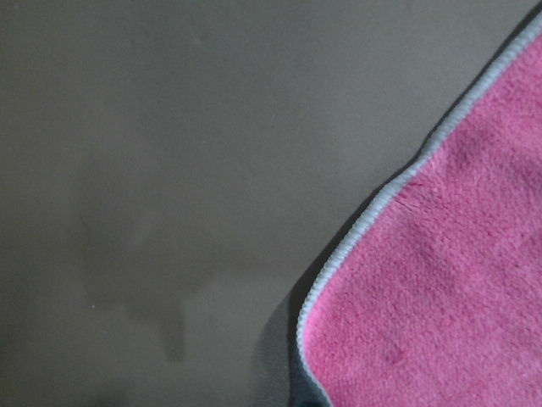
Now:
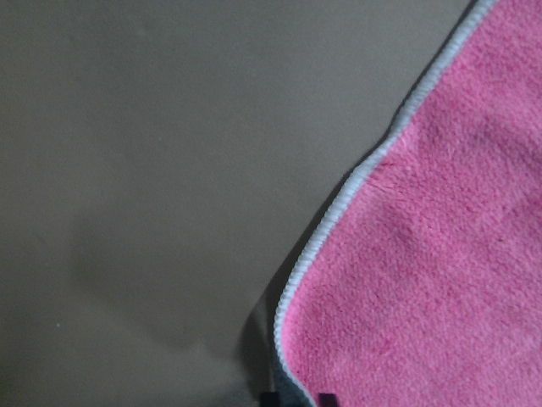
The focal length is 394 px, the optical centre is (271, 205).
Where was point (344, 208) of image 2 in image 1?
[371, 221]
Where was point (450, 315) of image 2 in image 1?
[462, 332]
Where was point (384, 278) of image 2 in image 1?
[403, 291]
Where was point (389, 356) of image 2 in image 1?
[402, 366]
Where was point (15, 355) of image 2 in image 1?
[49, 331]
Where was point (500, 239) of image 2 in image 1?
[516, 265]
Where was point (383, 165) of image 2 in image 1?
[411, 185]
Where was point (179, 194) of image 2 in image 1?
[217, 195]
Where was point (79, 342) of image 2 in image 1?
[110, 324]
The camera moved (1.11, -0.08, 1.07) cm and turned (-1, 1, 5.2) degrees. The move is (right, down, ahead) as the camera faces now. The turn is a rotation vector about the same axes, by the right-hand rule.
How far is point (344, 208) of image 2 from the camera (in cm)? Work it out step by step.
Match in image 1: (371, 221)
Lens distortion: small
Corrected for the turn = (371, 221) rotated by (1, -1, -5.2) degrees = (364, 205)
Parallax in x = 364 - 344 = 20 px
Pixels from centre = 364 - 271 = 93 px
Depth = (focal length * move right - pixels from centre * move ahead) / parallax = (394 * 1.11 - 93 * 1.07) / 20 = (437.34 - 99.51) / 20 = 337.83 / 20 = 16.9 cm
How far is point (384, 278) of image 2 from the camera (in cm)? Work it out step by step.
Match in image 1: (403, 291)
Lens distortion: small
Corrected for the turn = (403, 291) rotated by (1, -1, -5.2) degrees = (402, 271)
Parallax in x = 402 - 384 = 18 px
Pixels from centre = 402 - 271 = 131 px
Depth = (focal length * move right - pixels from centre * move ahead) / parallax = (394 * 1.11 - 131 * 1.07) / 18 = (437.34 - 140.17) / 18 = 297.17 / 18 = 16.5 cm
